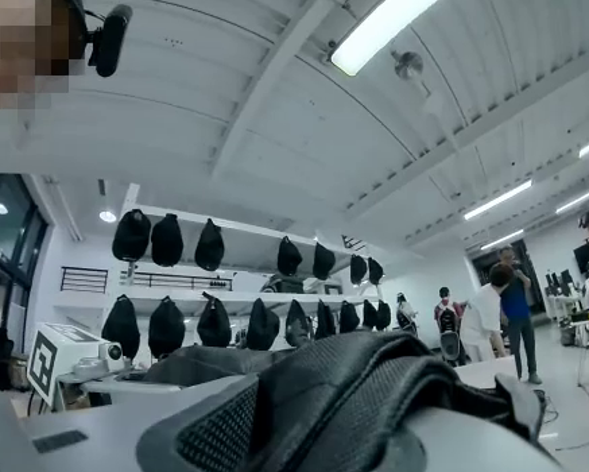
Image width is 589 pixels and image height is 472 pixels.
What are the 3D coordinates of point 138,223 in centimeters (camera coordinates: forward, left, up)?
(78.3, 68.8, 8.3)

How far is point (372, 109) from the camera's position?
171.4 cm

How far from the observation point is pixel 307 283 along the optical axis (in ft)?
5.467

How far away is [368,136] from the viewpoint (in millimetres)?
1985

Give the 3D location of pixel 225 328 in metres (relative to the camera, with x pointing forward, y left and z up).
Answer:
(0.779, 0.295, -0.385)

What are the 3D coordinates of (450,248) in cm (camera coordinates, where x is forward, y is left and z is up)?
(412.8, -363.8, -16.2)

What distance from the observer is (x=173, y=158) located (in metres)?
1.819

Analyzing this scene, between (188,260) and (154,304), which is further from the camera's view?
(188,260)

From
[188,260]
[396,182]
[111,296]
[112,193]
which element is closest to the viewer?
[111,296]

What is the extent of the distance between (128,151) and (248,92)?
1.252 m

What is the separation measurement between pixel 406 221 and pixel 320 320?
320.4cm

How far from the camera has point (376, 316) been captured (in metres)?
1.439

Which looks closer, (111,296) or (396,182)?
(111,296)

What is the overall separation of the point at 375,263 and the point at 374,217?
1.756 meters

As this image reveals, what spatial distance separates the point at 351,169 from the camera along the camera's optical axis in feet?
7.805

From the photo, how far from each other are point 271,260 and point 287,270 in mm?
457

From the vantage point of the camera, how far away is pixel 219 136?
175.9 cm

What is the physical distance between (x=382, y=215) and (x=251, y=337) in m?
3.064

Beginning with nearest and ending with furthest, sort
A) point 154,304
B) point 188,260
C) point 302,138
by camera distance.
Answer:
point 154,304 < point 188,260 < point 302,138

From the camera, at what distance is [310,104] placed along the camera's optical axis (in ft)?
5.386

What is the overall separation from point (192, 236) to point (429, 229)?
169.32 inches

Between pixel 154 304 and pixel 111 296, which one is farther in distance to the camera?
pixel 154 304

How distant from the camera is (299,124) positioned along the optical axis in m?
1.804
